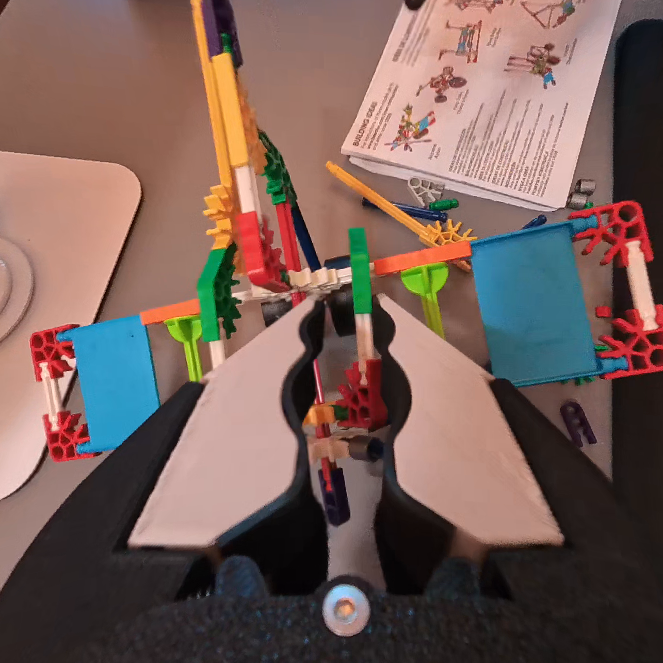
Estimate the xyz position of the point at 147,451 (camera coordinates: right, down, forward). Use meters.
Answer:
(-0.034, 0.023, 0.079)

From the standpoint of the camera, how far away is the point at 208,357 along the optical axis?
25.0cm

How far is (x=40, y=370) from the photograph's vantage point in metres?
0.20

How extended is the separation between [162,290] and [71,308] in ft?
0.18

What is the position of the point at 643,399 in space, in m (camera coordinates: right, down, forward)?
(0.160, 0.036, 0.203)

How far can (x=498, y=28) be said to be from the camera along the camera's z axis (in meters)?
0.30

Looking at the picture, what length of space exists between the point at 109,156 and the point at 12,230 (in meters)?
0.08

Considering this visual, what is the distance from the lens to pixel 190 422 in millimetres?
85

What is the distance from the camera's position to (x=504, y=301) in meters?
0.15

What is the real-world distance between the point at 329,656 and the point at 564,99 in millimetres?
326

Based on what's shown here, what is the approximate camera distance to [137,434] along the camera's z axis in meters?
0.08

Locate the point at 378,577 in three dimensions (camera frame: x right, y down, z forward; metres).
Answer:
(0.024, 0.123, 0.201)

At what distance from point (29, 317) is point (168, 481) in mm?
255

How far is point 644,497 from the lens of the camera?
0.613 ft

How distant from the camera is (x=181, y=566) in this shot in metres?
0.06

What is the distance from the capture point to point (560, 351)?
0.15m

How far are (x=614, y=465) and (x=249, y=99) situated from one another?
0.34 metres

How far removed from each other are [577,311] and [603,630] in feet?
0.40
